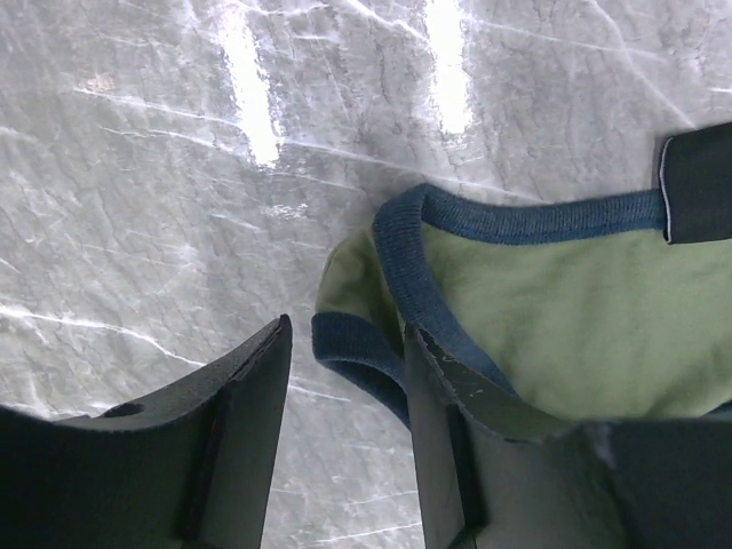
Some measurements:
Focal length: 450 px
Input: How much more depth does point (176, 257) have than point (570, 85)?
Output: around 3.2 centimeters
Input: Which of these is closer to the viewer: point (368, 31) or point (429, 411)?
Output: point (429, 411)
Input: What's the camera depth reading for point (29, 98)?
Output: around 16.0 centimeters
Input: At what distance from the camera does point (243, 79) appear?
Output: around 15.4 centimeters
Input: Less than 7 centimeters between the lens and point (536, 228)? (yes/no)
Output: no
